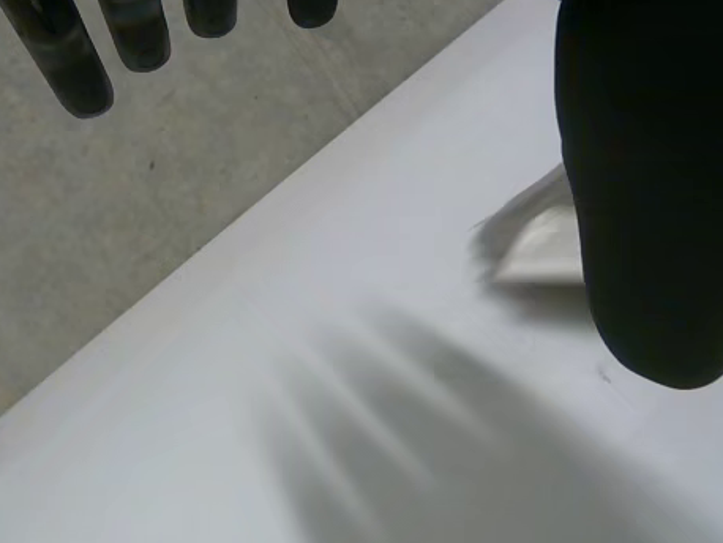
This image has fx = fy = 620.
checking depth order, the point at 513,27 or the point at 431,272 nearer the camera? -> The point at 431,272
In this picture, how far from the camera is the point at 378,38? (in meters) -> Approximately 0.690 metres
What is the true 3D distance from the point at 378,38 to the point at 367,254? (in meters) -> Approximately 0.388 metres
